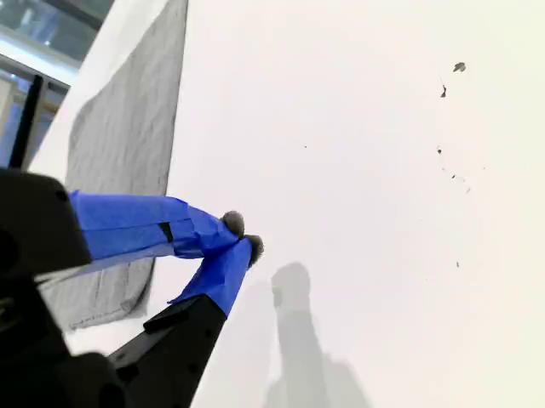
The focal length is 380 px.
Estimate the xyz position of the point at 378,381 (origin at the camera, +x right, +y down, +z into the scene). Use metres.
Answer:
(0.030, 0.052, 0.114)

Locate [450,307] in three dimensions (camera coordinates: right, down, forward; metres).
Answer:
(0.047, 0.028, 0.104)

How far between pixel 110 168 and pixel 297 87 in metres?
0.26

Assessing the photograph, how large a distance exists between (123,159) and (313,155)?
243 mm

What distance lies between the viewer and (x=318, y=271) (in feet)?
0.47

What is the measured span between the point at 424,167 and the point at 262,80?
0.12 meters

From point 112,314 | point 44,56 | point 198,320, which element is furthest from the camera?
point 44,56

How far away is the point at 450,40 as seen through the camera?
0.12 m

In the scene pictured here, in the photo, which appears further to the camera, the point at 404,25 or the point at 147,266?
the point at 147,266

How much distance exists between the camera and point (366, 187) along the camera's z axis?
135 millimetres

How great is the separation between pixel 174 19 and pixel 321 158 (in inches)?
10.68

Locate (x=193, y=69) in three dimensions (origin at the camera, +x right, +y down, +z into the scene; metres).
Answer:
(-0.060, -0.099, 0.284)

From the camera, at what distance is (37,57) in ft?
8.18

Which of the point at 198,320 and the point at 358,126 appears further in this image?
the point at 358,126

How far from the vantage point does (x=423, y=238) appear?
11.4cm

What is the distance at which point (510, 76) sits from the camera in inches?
4.23

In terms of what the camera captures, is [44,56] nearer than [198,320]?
No

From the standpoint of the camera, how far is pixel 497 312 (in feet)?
0.31

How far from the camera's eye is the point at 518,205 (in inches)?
3.84

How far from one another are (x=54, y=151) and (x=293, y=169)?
1.923ft

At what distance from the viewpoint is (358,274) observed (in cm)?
12.8

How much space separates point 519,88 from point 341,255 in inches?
2.84

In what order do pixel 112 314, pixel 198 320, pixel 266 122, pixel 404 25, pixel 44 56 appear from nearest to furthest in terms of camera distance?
1. pixel 198 320
2. pixel 404 25
3. pixel 266 122
4. pixel 112 314
5. pixel 44 56
